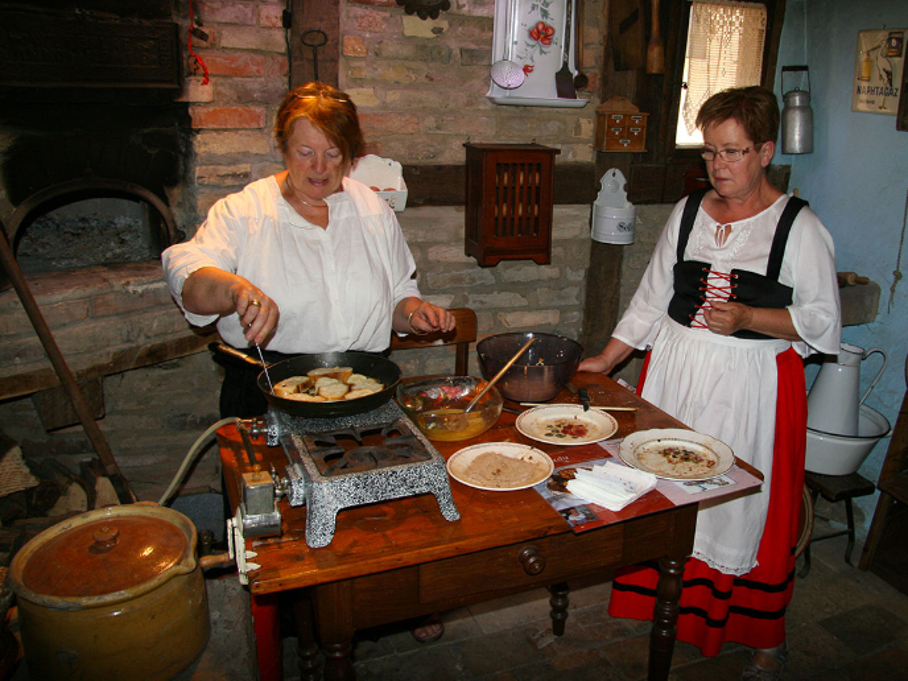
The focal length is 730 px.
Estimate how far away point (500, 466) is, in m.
1.915
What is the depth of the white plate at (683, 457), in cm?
202.3
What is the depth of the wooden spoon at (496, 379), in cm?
218.8
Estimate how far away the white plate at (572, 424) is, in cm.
217.6
